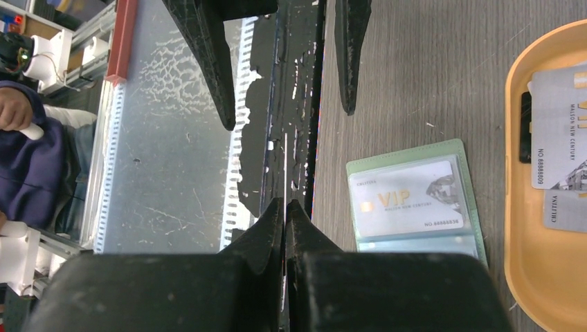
1. Give the true size of the white card @ <406, 197> along its longest axis. Answer in inches. No need to be exact. Write numbers in words.
four inches
2. How broad is the white card @ <406, 197> in inches? No need to be exact. Write numbers in words.
two inches
3. Could you estimate how far the white card @ <406, 197> is from the camera in inches? No need to be exact. Write numbers in words.
ten inches
4. what's the real distance the white card @ <406, 197> to the tray @ <545, 259>
Answer in inches. No need to be exact. Write numbers in words.
four inches
